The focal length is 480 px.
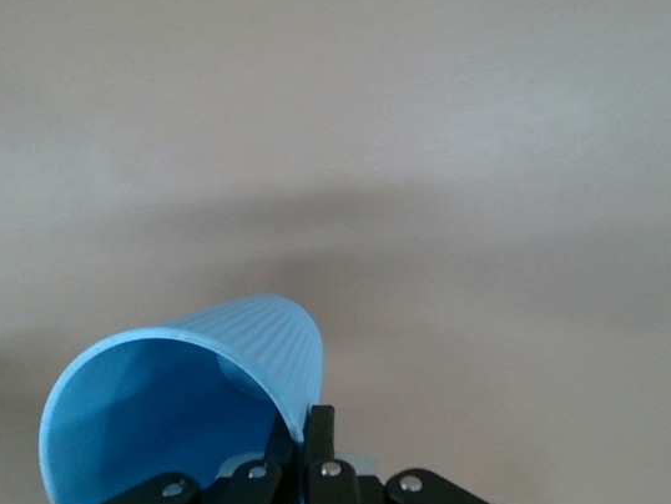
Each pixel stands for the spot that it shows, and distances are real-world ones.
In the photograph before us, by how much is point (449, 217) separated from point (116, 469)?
0.971 ft

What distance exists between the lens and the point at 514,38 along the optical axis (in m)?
0.356

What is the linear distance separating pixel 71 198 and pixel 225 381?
0.944 feet

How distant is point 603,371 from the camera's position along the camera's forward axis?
0.391 m

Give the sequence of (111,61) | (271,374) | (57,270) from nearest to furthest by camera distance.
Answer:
(271,374), (111,61), (57,270)

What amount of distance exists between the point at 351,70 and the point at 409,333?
22.1cm

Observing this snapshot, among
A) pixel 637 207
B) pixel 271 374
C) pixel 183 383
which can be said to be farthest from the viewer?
pixel 637 207

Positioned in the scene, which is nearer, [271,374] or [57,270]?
[271,374]

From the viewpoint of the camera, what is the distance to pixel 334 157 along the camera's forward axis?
39.4cm

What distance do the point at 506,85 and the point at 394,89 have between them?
0.277ft

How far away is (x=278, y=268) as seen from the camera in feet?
1.375

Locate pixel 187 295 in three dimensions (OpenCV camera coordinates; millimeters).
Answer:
(-134, 39, 437)

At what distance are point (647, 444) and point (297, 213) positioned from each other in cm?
35.1

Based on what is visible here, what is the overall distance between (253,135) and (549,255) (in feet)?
0.847

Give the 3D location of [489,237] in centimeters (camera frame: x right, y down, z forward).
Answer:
(12.3, -1.1, 38.6)

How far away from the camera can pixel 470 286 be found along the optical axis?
39.5cm

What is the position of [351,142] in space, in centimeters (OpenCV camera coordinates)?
(1.2, -8.8, 39.0)

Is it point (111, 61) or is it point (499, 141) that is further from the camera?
point (111, 61)

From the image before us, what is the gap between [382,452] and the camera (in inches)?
17.16

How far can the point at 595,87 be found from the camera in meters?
0.354

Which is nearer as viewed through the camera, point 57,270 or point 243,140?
point 243,140

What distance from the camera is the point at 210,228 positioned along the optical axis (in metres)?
0.422

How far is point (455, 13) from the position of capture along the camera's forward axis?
35.9cm
